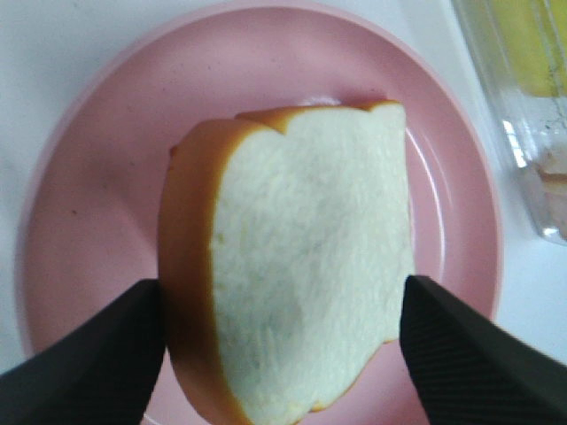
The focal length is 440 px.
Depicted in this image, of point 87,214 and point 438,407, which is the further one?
point 87,214

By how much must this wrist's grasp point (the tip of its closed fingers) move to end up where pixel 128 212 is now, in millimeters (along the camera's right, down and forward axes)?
(-60, -24, 51)

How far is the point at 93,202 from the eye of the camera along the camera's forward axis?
16.2 cm

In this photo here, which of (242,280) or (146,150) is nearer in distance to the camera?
(242,280)

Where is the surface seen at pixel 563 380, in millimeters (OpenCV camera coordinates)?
(45, 30, 71)

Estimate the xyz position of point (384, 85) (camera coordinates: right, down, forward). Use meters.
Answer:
(0.048, -0.050, 0.202)

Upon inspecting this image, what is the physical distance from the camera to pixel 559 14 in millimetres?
196

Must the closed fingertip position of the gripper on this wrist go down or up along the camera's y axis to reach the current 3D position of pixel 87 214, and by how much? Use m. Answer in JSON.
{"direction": "up", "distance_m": 0.024}

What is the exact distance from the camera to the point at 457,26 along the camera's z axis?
246 millimetres

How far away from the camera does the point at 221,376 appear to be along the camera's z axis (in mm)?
101

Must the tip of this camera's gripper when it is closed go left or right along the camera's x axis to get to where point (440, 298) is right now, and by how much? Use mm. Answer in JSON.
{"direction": "right", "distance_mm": 37}

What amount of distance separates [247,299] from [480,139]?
0.202 meters

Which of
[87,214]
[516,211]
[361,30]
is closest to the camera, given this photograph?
[87,214]

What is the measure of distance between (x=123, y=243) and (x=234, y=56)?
0.087 metres

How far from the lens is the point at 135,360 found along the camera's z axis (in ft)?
0.323

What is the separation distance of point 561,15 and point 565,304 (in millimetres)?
188

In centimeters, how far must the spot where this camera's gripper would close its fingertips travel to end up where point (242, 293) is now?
2.0

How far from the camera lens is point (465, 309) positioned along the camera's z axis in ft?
0.323

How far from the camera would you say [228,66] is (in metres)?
0.182

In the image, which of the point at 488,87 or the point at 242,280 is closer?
the point at 242,280

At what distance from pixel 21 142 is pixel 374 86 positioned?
14.8 cm

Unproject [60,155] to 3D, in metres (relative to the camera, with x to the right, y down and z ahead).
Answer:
(-0.073, -0.012, 0.145)

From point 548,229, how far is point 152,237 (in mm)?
231

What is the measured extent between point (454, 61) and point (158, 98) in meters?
0.168

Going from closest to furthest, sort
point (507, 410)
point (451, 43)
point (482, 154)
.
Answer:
point (507, 410) → point (482, 154) → point (451, 43)

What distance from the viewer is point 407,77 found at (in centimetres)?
19.8

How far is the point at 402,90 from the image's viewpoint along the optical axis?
0.203 m
